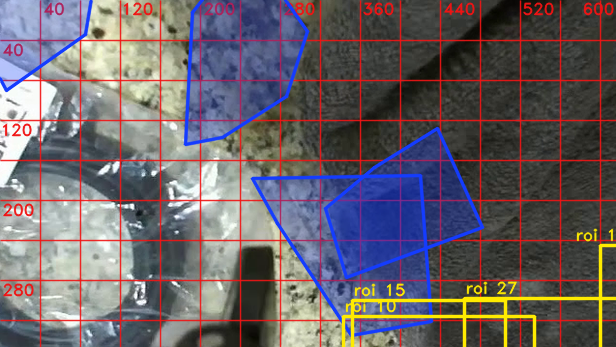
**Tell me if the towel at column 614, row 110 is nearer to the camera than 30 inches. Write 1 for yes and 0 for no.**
1

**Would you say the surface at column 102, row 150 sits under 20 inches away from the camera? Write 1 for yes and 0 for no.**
1

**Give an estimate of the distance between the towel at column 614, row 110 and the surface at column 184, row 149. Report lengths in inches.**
8

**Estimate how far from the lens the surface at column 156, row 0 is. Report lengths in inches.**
12

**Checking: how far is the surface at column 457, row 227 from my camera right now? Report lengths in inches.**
13

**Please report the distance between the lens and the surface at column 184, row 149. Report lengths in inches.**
13

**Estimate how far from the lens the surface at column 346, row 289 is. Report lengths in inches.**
14

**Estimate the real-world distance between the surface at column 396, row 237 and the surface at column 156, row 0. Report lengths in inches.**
6

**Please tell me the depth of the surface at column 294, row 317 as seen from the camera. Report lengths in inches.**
15

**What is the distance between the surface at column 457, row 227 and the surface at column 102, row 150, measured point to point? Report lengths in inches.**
6

